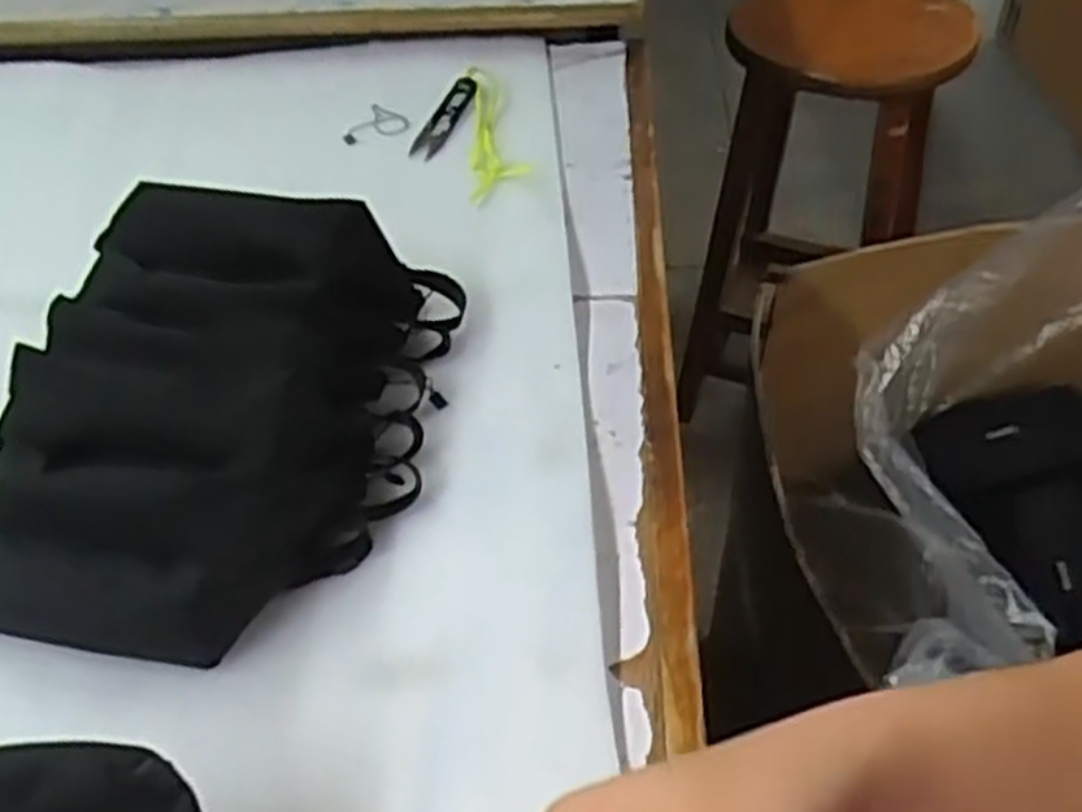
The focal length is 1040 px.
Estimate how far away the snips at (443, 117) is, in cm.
78.6
